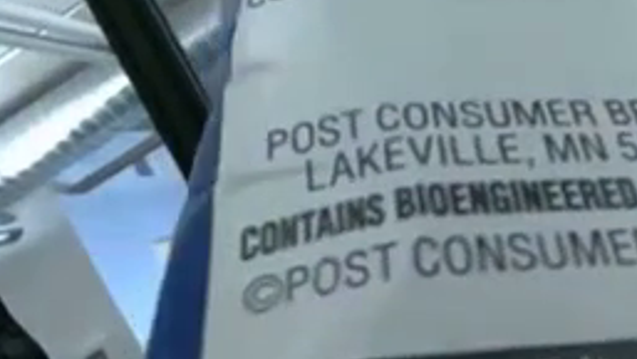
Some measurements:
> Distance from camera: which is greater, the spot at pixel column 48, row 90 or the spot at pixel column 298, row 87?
That would be the spot at pixel column 48, row 90.
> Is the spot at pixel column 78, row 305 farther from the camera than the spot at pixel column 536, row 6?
Yes
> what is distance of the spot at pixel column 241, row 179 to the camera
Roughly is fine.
It's 0.07 m away.
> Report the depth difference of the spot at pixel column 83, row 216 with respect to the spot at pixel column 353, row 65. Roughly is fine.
It's 4.57 m deeper.
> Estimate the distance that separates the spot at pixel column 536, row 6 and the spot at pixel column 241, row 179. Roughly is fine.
0.04 m or so.
